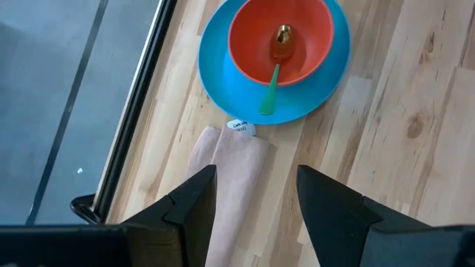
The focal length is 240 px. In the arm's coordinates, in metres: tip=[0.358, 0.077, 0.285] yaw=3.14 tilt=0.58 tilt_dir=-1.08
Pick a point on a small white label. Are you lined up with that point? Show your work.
Small white label: pixel (245, 127)
Where the gripper would land: (302, 174)
Offset right in the picture ≈ -0.092 m
Offset up in the picture ≈ 0.082 m
Picture right, in the arm's axes = (cos(yaw), sin(yaw)) = (cos(3.14), sin(3.14)) = (-1.000, 0.002)
Picture up, in the arm's axes = (-sin(yaw), cos(yaw)) = (-0.002, -1.000)
Move = offset right × picture right + offset up × picture up = -0.092 × (-1.000, 0.002) + 0.082 × (-0.002, -1.000) = (0.092, -0.082) m
New position = tip + move = (0.358, 0.077) + (0.092, -0.082) = (0.450, -0.005) m
Distance to move = √(0.092² + (-0.082)²) = 0.123 m
Lined up (within 0.02 m)? 0.123 ≥ 0.02, so no
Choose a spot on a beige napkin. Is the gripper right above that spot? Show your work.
Beige napkin: pixel (240, 149)
Where the gripper would land: (302, 174)
Offset right in the picture ≈ -0.100 m
Offset up in the picture ≈ 0.043 m
Picture right, in the arm's axes = (cos(yaw), sin(yaw)) = (cos(3.14), sin(3.14)) = (-1.000, 0.002)
Picture up, in the arm's axes = (-sin(yaw), cos(yaw)) = (-0.002, -1.000)
Move = offset right × picture right + offset up × picture up = -0.100 × (-1.000, 0.002) + 0.043 × (-0.002, -1.000) = (0.100, -0.043) m
New position = tip + move = (0.358, 0.077) + (0.100, -0.043) = (0.458, 0.034) m
Distance to move = √(0.100² + (-0.043)²) = 0.109 m
Lined up (within 0.02 m)? 0.109 ≥ 0.02, so no
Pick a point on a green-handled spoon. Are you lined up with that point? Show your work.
Green-handled spoon: pixel (283, 44)
Where the gripper would land: (302, 174)
Offset right in the picture ≈ -0.018 m
Offset up in the picture ≈ 0.211 m
Picture right, in the arm's axes = (cos(yaw), sin(yaw)) = (cos(3.14), sin(3.14)) = (-1.000, 0.002)
Picture up, in the arm's axes = (-sin(yaw), cos(yaw)) = (-0.002, -1.000)
Move = offset right × picture right + offset up × picture up = -0.018 × (-1.000, 0.002) + 0.211 × (-0.002, -1.000) = (0.018, -0.211) m
New position = tip + move = (0.358, 0.077) + (0.018, -0.211) = (0.376, -0.134) m
Distance to move = √(0.018² + (-0.211)²) = 0.212 m
Lined up (within 0.02 m)? 0.212 ≥ 0.02, so no
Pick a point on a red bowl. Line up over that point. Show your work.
Red bowl: pixel (263, 14)
Where the gripper would land: (302, 174)
Offset right in the picture ≈ -0.045 m
Offset up in the picture ≈ 0.256 m
Picture right, in the arm's axes = (cos(yaw), sin(yaw)) = (cos(3.14), sin(3.14)) = (-1.000, 0.002)
Picture up, in the arm's axes = (-sin(yaw), cos(yaw)) = (-0.002, -1.000)
Move = offset right × picture right + offset up × picture up = -0.045 × (-1.000, 0.002) + 0.256 × (-0.002, -1.000) = (0.044, -0.256) m
New position = tip + move = (0.358, 0.077) + (0.044, -0.256) = (0.402, -0.179) m
Distance to move = √(0.044² + (-0.256)²) = 0.260 m
Lined up before the move (within 0.02 m)? 0.260 ≥ 0.02, so no
